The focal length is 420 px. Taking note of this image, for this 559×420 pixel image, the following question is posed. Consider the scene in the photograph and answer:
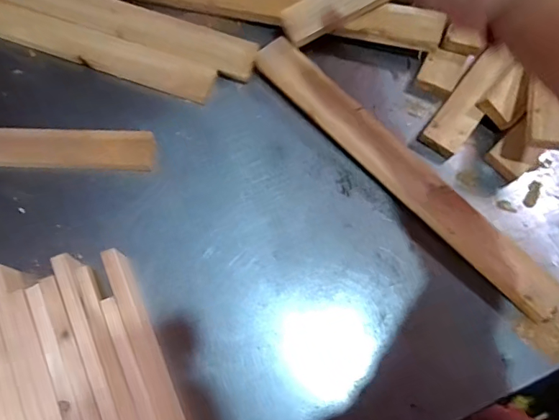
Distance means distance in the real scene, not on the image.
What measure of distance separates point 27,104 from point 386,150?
0.512m

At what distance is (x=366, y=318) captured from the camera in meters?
0.535

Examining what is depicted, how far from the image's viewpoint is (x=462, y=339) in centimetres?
53.6

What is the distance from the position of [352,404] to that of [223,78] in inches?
18.42

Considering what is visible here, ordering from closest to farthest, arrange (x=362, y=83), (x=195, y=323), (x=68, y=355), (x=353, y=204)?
1. (x=68, y=355)
2. (x=195, y=323)
3. (x=353, y=204)
4. (x=362, y=83)

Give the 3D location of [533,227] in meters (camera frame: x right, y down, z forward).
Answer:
(0.325, 0.025, 0.589)

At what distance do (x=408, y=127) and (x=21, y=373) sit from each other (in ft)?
1.913

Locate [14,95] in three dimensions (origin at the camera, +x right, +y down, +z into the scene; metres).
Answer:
(-0.393, -0.169, 0.605)

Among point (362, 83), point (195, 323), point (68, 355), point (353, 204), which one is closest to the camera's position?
point (68, 355)

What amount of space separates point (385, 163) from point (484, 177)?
0.146m

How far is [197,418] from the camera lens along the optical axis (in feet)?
1.569

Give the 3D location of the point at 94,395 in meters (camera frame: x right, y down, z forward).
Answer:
(-0.204, 0.205, 0.432)

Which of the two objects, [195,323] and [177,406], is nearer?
[177,406]

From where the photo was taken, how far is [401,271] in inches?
21.94

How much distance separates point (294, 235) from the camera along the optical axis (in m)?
0.562

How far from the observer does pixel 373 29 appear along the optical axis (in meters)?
0.635

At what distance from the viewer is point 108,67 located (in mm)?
615

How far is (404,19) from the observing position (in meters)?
0.632

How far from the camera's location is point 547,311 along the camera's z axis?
545mm

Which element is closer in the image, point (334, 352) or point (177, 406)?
point (177, 406)

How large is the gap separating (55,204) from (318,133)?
373mm

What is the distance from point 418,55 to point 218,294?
43.7cm

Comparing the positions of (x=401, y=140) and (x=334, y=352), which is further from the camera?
(x=401, y=140)
